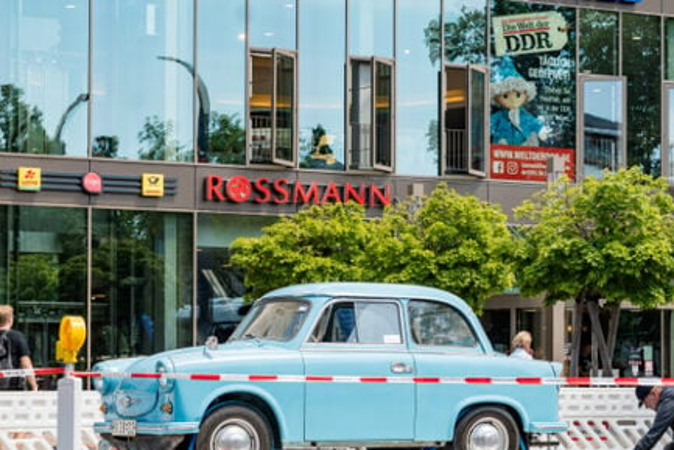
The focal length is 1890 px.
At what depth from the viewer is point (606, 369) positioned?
3341 centimetres

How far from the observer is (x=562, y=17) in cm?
4098

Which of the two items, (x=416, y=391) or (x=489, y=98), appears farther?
(x=489, y=98)

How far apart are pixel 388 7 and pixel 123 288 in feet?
26.6

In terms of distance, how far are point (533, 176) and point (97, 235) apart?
386 inches

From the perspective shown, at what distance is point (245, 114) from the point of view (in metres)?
37.6

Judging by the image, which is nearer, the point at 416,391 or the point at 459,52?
the point at 416,391

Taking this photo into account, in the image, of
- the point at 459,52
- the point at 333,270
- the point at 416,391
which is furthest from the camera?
the point at 459,52

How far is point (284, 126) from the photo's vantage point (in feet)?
124

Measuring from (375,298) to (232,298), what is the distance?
2081cm

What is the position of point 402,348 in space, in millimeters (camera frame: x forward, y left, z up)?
(16487, -571, -1074)

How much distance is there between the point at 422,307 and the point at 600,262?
1603cm

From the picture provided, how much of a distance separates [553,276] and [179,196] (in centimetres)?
807

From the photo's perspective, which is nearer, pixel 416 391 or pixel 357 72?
pixel 416 391

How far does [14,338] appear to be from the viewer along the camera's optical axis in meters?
22.3

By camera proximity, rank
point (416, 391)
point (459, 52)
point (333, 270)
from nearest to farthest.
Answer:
1. point (416, 391)
2. point (333, 270)
3. point (459, 52)

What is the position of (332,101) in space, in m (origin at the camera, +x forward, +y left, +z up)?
(38.48, 0.09, 2.50)

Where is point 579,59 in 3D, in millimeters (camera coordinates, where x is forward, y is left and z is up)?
(41109, -5284, 3590)

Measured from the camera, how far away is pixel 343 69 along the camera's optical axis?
38557 mm

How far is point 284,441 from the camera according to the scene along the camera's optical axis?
15774 millimetres

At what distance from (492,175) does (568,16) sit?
4.02m

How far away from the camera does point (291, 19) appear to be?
38.1 metres

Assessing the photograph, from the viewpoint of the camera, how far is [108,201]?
36.4 meters
